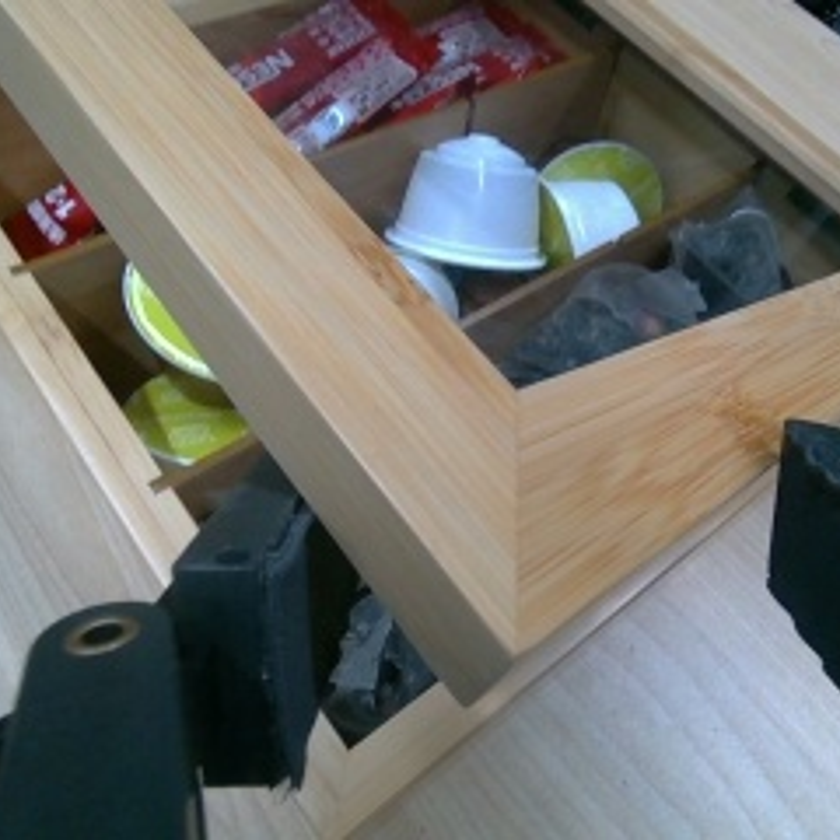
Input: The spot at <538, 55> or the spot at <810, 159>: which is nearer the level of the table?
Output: The spot at <538, 55>.
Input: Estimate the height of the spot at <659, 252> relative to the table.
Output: 7.0 centimetres.
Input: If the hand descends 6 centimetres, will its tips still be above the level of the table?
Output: Yes.
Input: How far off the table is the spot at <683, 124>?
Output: 6.9 centimetres.
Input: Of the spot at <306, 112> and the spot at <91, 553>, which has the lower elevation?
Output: The spot at <91, 553>.
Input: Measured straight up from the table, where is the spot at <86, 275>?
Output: 6.6 centimetres.
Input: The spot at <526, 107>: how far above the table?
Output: 6.5 centimetres.
